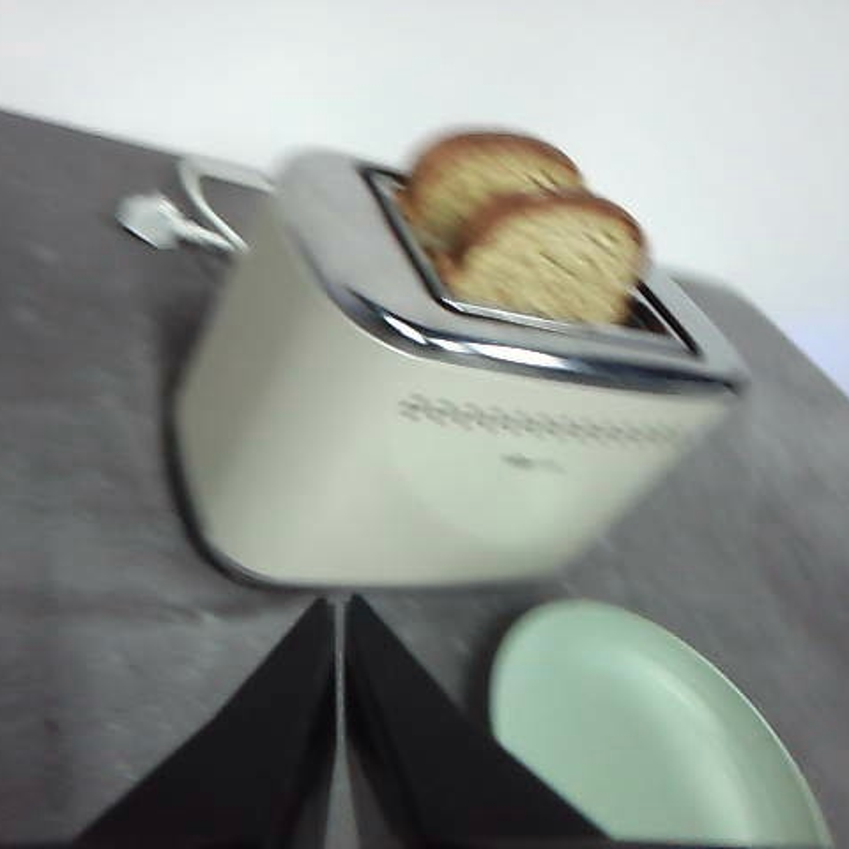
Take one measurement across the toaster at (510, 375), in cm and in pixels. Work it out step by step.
Physical size ≈ 28.7 cm
Endpoints: (186, 366), (743, 382)
Size in the image = sqrt((743 - 186)^2 + (382 - 366)^2) = 557 px
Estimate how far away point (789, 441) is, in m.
0.85
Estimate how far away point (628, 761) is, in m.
0.44
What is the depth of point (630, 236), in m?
0.37
